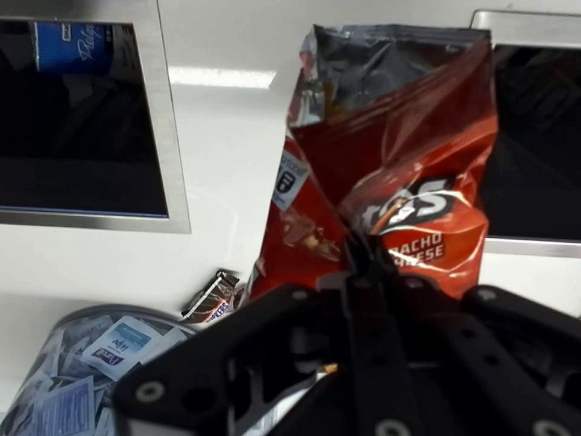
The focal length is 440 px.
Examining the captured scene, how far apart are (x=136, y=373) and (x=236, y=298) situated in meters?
0.328

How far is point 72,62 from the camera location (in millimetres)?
494

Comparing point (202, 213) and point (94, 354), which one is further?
point (94, 354)

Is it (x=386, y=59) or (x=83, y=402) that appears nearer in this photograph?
(x=386, y=59)

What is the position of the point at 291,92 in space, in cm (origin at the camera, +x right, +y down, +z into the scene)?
(0.0, -8.3, 29.3)

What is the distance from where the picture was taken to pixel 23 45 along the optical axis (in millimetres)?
539

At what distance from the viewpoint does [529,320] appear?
11.1 centimetres

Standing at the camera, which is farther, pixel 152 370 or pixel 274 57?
pixel 274 57

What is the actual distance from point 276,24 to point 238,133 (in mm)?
80

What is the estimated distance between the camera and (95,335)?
425mm

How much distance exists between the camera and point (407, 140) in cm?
14.5

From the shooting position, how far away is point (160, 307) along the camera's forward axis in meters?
0.448

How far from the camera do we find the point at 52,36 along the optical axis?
47.4cm

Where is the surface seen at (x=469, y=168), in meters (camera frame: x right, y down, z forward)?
(0.060, -0.017, 0.151)

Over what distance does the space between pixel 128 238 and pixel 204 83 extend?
0.168 metres

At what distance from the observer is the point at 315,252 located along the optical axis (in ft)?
0.517

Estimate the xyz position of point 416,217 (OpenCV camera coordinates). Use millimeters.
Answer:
(43, 0, 154)

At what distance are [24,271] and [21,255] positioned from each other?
0.073 ft

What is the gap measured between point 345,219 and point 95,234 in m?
0.302

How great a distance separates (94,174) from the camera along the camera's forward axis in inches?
15.61

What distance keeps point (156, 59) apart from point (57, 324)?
330mm

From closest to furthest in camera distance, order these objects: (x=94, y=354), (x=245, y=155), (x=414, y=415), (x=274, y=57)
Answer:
(x=414, y=415), (x=274, y=57), (x=245, y=155), (x=94, y=354)

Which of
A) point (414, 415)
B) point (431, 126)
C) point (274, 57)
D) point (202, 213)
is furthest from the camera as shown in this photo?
point (202, 213)
